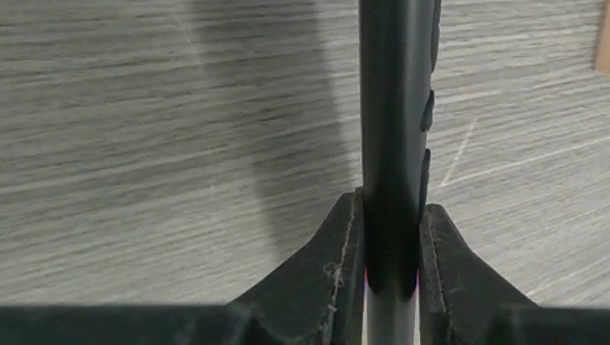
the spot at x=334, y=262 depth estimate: 0.098 m
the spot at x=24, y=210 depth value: 0.148 m
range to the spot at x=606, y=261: 0.282 m
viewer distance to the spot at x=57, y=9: 0.135 m
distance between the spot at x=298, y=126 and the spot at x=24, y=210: 0.072 m
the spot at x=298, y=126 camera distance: 0.172 m
